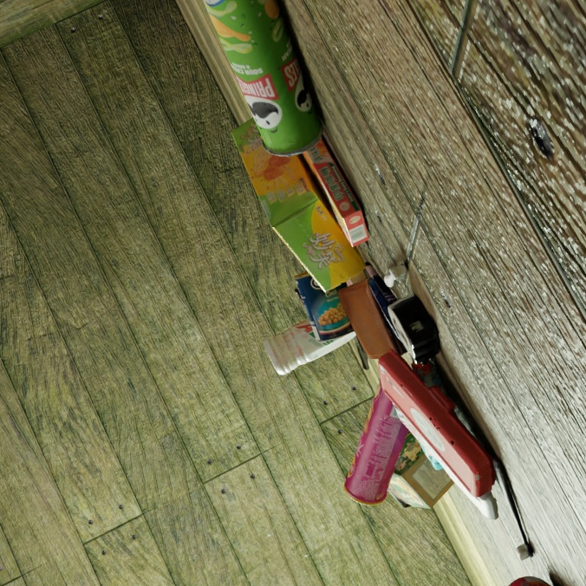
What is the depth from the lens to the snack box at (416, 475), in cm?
131.3
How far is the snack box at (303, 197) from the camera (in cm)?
106.2
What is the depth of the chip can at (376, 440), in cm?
122.7
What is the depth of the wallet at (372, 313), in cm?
116.9
